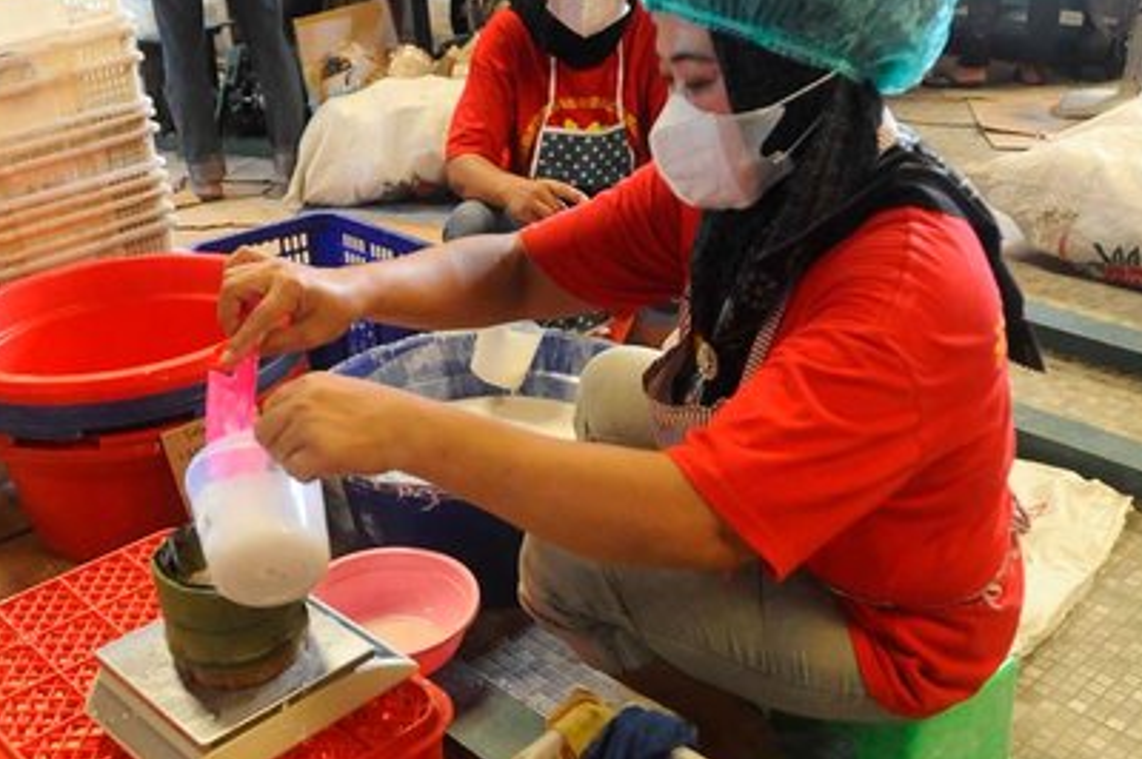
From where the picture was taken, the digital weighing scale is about 107.5 cm away.
